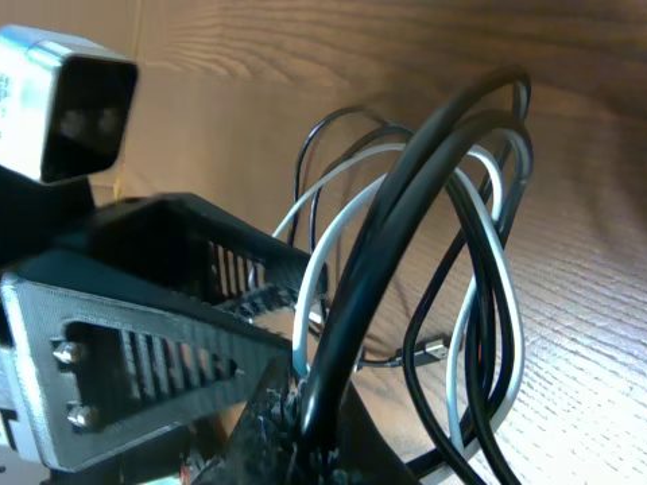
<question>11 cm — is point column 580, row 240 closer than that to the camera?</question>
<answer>no</answer>
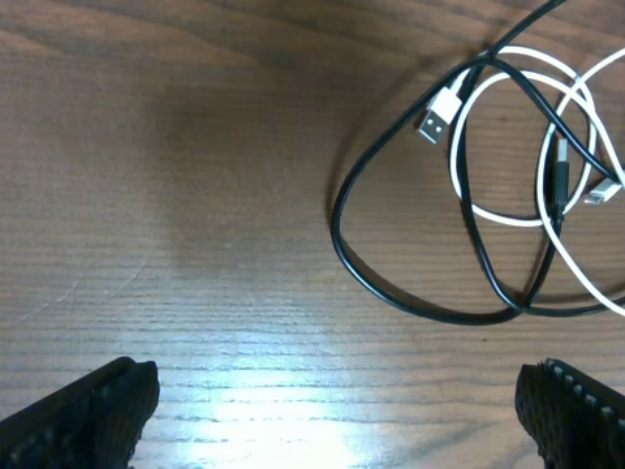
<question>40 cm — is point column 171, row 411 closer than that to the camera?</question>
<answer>yes</answer>
